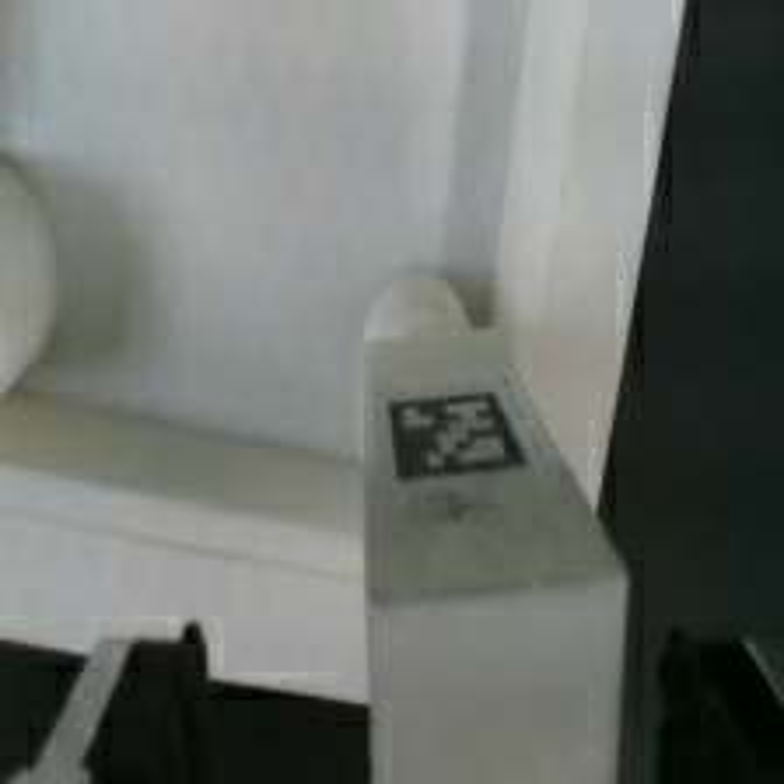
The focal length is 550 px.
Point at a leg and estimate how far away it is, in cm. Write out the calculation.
Pixel: (474, 526)
Endpoints: (369, 556), (614, 556)
Span in pixels = 614 - 369 = 245 px
Physical span ≈ 3.2 cm
Distance = focal length × physical span / span in pixels = 550 × 3.2 / 245 = 7.2 cm
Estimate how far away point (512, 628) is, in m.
0.070
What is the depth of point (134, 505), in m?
0.137
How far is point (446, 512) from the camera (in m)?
0.081
